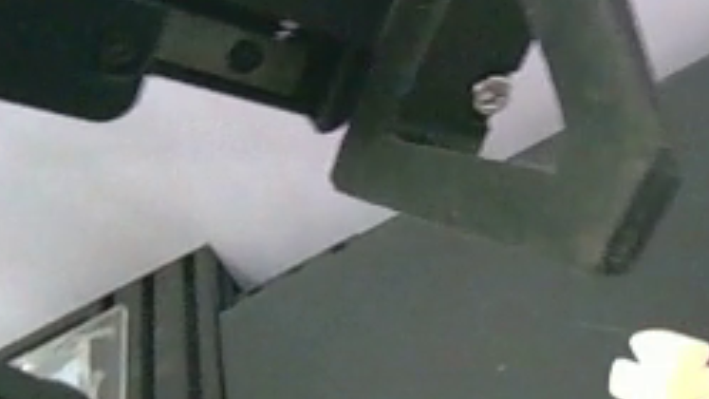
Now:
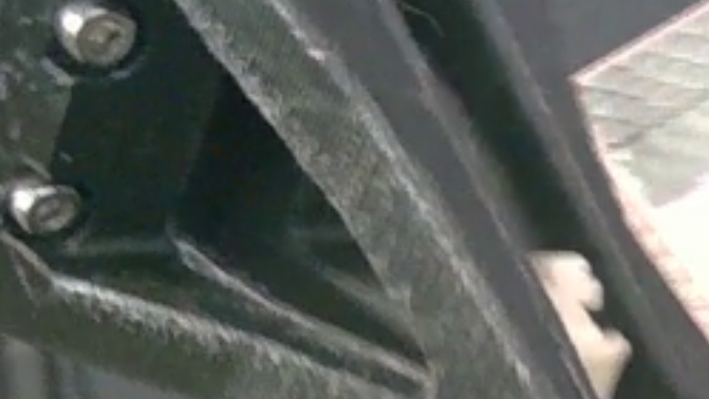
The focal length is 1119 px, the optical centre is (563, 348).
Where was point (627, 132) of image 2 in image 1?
out of view
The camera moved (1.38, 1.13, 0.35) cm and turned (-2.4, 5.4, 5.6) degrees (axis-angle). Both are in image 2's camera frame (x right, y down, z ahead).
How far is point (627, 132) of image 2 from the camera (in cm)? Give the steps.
Same point in image 1: out of view, so can't triangulate
Estimated depth: about 51.8 cm
